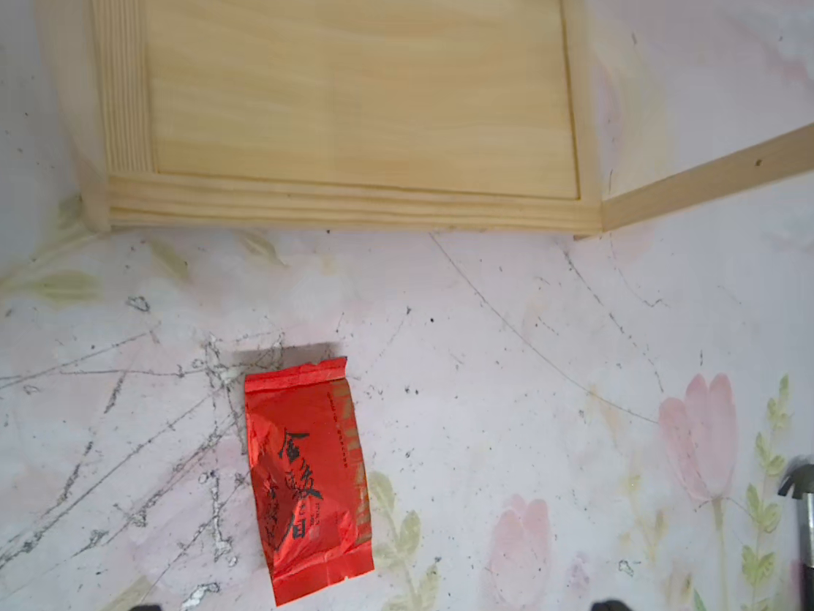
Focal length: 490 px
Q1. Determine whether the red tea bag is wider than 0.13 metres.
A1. Nope

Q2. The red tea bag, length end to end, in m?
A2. 0.101

